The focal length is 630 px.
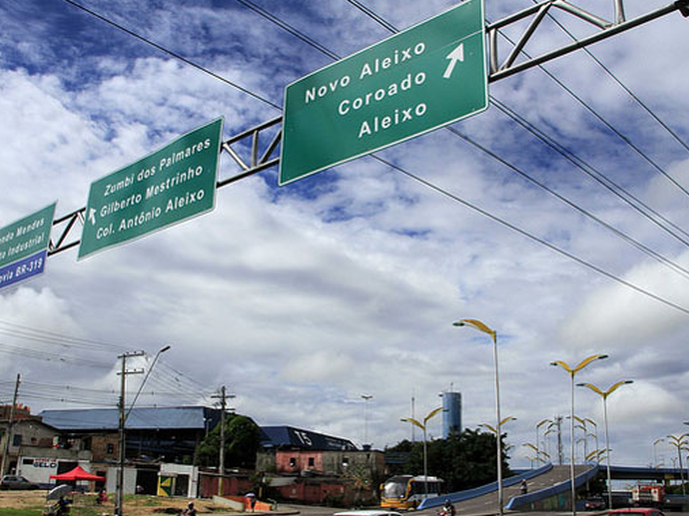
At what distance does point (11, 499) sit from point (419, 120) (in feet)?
151

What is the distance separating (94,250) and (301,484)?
57447mm

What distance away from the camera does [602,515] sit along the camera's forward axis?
50308 mm

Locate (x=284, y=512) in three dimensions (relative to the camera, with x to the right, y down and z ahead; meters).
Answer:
(-5.05, 21.48, 53.07)

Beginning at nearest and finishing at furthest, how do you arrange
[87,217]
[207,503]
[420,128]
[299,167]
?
[420,128]
[299,167]
[87,217]
[207,503]

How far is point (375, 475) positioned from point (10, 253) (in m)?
62.1

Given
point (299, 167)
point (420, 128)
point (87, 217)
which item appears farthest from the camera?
point (87, 217)

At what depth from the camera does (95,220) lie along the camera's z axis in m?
12.2

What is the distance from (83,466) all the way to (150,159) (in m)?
58.5

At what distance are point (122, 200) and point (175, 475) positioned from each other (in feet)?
171

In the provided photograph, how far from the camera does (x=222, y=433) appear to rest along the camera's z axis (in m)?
58.7

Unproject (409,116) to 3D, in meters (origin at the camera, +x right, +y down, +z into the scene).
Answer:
(0.78, -1.71, 7.66)

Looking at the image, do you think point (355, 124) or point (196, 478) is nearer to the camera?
point (355, 124)

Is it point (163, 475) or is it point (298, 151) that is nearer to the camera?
point (298, 151)

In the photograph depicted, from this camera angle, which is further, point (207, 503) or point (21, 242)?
point (207, 503)

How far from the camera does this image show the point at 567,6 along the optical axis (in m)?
6.83

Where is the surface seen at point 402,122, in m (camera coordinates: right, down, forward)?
(0.71, -1.64, 7.71)

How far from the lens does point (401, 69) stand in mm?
7838

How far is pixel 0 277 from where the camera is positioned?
14.2m

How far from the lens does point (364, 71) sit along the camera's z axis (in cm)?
821

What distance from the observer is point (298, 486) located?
64.7 metres

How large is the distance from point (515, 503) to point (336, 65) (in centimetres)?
5570

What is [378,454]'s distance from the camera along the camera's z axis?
73.9 m
